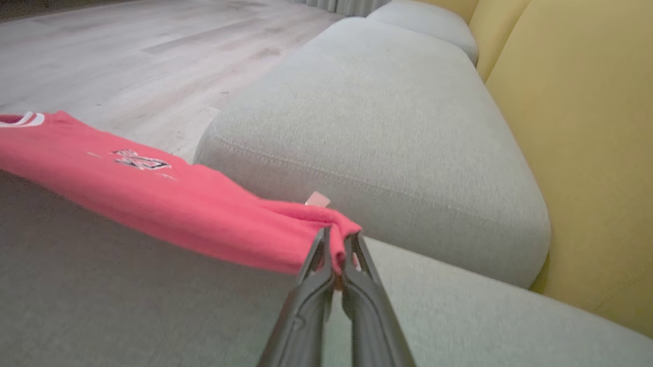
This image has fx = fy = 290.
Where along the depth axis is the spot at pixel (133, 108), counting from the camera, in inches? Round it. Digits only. 42
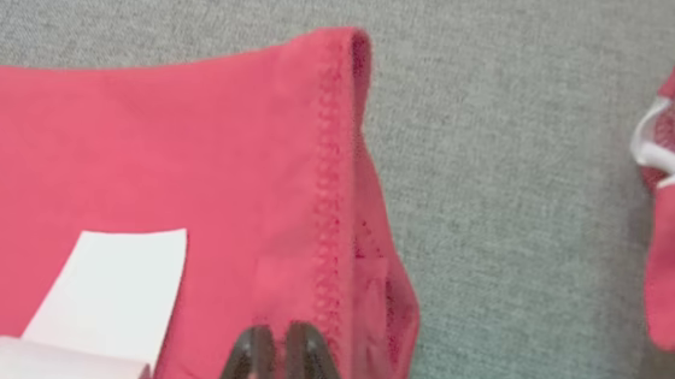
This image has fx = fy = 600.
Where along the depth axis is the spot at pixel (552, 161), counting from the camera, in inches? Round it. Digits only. 7
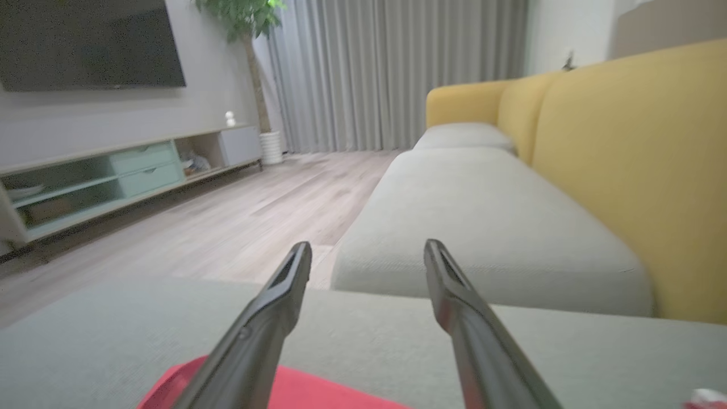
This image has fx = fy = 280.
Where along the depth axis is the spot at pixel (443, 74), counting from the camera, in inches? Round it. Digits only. 123
